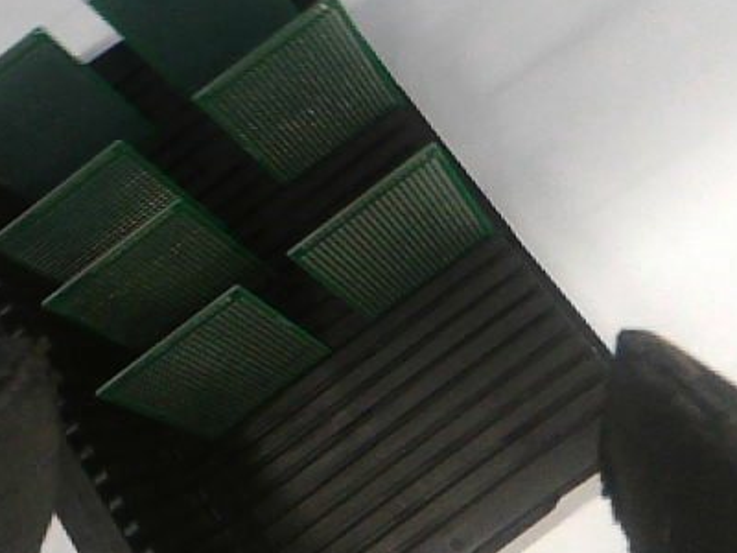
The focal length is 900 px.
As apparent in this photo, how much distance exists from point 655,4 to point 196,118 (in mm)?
204

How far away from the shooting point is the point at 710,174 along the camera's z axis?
0.38m

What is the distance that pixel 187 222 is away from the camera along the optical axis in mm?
307

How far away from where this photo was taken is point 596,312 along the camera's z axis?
1.244 ft

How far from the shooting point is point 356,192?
36.1 cm

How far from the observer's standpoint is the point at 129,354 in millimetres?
356

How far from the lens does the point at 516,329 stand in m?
0.35

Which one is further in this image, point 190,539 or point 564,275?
point 564,275

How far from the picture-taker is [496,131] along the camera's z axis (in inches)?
15.42

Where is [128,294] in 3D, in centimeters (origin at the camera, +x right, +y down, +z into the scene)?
(-8.6, 0.6, 32.0)

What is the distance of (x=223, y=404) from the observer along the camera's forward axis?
1.127ft

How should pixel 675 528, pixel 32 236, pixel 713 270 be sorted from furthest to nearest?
pixel 713 270
pixel 32 236
pixel 675 528

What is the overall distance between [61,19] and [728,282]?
0.32m

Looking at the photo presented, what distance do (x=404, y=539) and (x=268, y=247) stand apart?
12.1cm

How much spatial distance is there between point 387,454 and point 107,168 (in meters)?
0.15

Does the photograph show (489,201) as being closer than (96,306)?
No

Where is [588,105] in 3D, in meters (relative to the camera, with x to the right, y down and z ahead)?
(0.094, -0.073, 0.389)

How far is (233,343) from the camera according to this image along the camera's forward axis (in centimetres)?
31.6

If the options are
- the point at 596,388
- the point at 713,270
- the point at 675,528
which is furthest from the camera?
the point at 713,270

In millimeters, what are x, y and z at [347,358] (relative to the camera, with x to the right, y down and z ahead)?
(-8, 32, 356)

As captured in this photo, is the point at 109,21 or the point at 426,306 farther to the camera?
the point at 426,306

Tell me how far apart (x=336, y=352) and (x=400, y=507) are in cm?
6.1

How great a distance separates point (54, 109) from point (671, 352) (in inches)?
11.59
